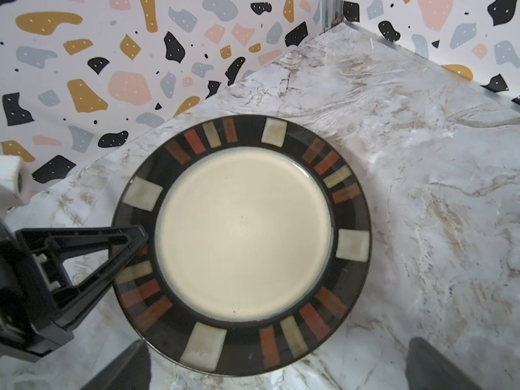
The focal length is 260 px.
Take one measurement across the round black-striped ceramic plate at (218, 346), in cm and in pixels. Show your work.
Real span ≈ 22.2 cm
Edge pixels: (240, 115), (244, 375)
Span in pixels = sqrt((244 - 240)^2 + (375 - 115)^2) = 260 px
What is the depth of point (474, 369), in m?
0.209
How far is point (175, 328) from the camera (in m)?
0.199
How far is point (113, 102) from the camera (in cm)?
42.1
